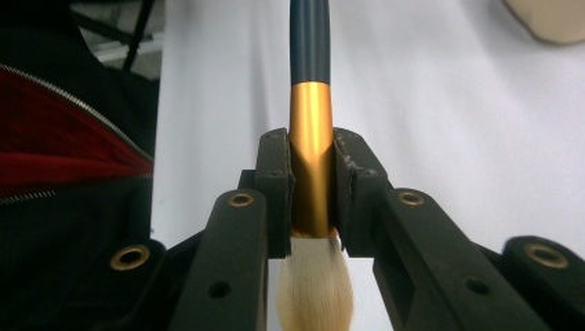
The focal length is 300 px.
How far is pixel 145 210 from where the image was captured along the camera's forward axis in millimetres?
208

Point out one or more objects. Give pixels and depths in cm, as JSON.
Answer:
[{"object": "brush", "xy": [311, 104], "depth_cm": 8.7}]

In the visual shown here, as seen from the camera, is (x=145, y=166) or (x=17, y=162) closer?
(x=17, y=162)

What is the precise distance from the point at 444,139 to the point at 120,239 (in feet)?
0.742

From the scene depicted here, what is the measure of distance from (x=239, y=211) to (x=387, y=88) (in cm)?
18.8

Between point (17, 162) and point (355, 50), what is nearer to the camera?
point (17, 162)

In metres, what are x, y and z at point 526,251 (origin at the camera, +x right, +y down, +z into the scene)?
(0.046, 0.017, 0.058)

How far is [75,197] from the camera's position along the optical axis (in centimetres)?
20.5

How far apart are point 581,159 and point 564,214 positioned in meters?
0.041

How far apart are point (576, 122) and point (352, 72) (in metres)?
0.150

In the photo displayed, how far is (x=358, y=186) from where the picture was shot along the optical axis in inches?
2.80

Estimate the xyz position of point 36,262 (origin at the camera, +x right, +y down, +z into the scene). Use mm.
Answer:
(-150, 57, 175)

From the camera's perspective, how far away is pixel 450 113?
20.7 centimetres

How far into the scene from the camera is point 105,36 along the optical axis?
3.781 feet

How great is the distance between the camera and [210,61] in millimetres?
254

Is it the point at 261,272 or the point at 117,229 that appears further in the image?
the point at 117,229

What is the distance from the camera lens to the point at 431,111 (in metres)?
0.210

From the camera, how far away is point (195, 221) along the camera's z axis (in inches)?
7.62
